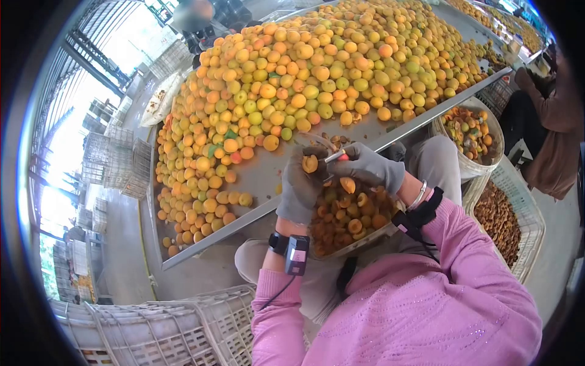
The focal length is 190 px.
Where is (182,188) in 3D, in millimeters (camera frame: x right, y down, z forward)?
(-426, 12, 531)

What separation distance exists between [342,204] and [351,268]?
0.719 feet

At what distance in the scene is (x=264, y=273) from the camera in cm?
31.0

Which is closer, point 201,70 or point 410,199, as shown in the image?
point 410,199

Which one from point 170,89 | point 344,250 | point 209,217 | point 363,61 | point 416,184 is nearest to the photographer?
point 416,184

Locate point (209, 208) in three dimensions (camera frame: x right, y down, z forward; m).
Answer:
(-0.283, 0.068, 0.485)

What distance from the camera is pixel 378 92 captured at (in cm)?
46.2

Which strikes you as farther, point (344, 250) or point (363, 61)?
point (344, 250)

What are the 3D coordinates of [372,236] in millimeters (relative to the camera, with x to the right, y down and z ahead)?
(200, 158, 538)

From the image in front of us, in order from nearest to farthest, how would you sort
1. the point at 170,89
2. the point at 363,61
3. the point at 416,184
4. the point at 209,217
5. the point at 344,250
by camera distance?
the point at 416,184, the point at 363,61, the point at 209,217, the point at 344,250, the point at 170,89

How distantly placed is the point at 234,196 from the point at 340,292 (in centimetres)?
37.3

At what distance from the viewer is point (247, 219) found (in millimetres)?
456

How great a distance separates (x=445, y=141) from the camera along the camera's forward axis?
13.77 inches

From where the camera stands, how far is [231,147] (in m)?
0.529

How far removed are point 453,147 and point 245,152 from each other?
574mm

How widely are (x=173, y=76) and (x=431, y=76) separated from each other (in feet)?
4.283

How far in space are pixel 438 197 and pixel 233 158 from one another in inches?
21.64

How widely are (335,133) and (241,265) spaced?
0.424 m

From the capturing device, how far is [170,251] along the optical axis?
0.497m

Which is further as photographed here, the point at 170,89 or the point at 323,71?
the point at 170,89

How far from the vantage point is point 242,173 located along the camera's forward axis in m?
0.581

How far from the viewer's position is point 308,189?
343 millimetres

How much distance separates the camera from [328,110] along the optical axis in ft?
1.635
